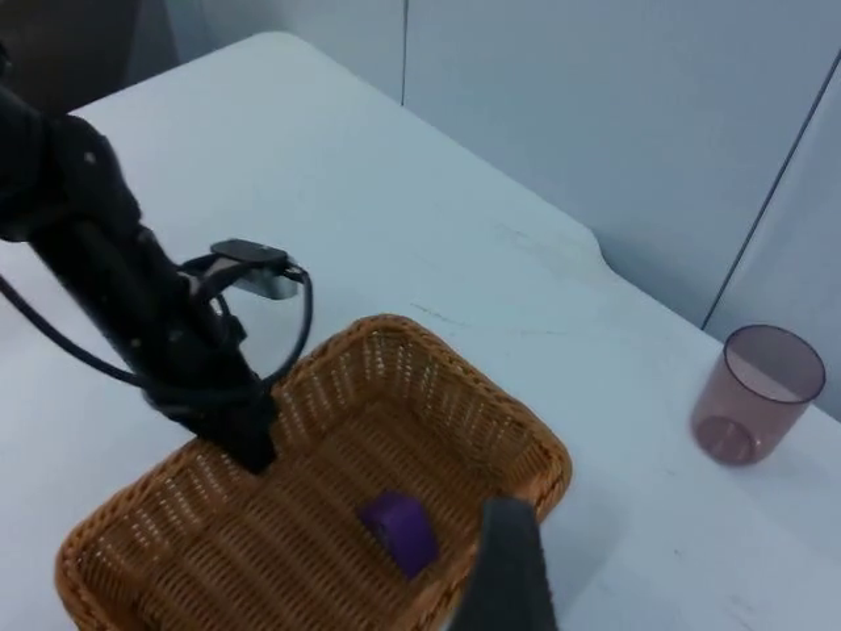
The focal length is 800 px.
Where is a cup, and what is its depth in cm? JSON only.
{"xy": [758, 395], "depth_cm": 55.6}
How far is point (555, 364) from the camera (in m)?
0.68
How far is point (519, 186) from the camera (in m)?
0.84
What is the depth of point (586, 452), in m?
0.62
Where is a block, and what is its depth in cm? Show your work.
Position in the image: (401, 529)
Endpoints: (378, 496), (432, 563)
Span in the image = sqrt((432 - 378)^2 + (563 - 496)^2) = 86 px
Physical span ≈ 5.8 cm
Depth = focal length * physical span / span in the image = 800 * 5.8 / 86 = 54.0 cm
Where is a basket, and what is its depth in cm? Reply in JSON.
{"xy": [526, 454], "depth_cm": 56.8}
